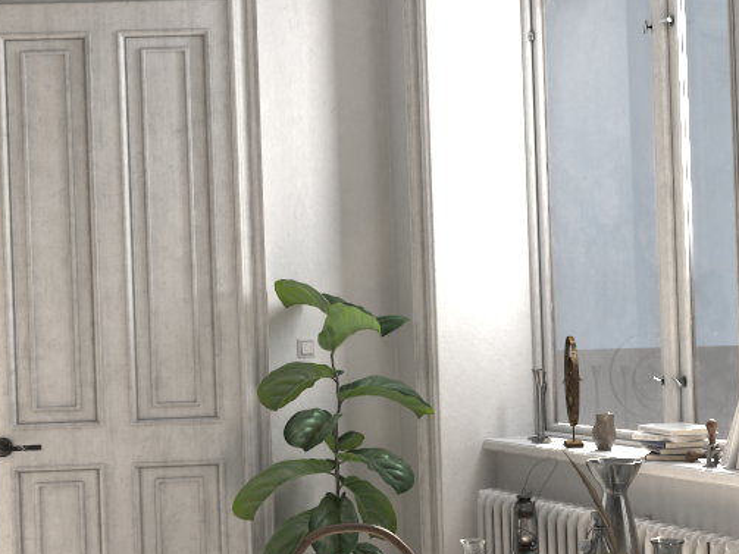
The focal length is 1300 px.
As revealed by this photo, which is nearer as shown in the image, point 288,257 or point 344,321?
point 344,321

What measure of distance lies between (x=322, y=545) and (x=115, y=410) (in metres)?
1.08

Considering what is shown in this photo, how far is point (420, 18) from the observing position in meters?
5.39

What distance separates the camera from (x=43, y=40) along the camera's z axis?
5375 millimetres

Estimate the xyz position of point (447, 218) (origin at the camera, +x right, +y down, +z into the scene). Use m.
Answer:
(0.32, -0.24, 5.38)

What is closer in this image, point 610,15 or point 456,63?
point 610,15

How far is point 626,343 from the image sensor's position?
16.5 ft

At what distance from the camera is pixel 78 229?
17.6 feet

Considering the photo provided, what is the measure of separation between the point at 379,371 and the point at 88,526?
1.38m

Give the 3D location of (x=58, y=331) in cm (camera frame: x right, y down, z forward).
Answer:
(-128, 22, 535)

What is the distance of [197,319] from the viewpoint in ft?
17.6

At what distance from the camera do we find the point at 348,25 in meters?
5.63

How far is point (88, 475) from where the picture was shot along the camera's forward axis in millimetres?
5335

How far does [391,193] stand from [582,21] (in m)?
1.09

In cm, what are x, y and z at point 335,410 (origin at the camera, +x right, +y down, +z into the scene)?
(-14, 57, 553)

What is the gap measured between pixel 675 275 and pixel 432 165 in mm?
1149

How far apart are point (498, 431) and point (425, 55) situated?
1.59 m

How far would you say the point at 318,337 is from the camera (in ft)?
16.8

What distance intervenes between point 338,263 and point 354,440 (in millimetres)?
760

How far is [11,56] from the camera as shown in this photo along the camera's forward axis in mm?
5369
